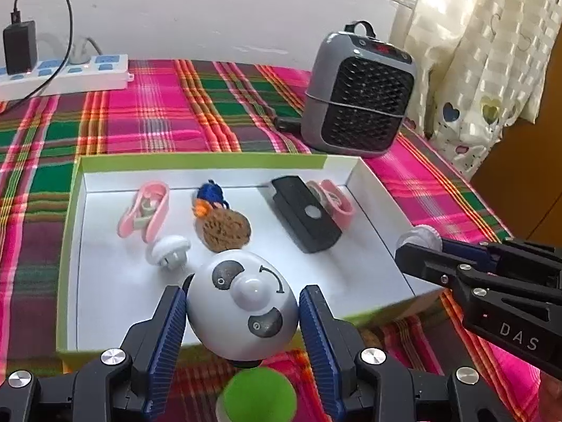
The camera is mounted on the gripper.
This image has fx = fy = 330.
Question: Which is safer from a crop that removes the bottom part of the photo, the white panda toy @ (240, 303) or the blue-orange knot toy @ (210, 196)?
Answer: the blue-orange knot toy

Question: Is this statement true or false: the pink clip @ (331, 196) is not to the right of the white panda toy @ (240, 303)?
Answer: false

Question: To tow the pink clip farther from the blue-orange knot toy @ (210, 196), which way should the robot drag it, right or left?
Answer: right

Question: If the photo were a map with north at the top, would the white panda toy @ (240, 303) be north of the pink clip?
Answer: no

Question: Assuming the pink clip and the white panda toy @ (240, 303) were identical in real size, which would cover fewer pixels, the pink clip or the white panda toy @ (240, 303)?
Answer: the pink clip

